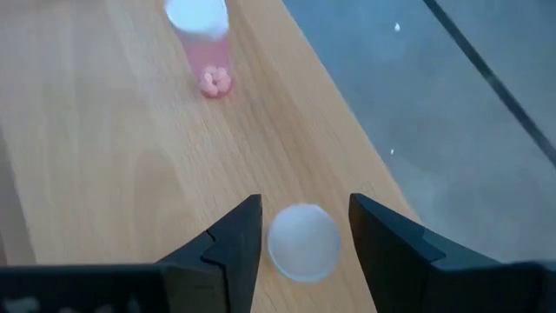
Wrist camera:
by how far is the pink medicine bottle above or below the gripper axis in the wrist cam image 70 mm up
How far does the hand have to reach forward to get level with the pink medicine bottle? 42 mm
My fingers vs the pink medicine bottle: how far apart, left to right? 49 mm left
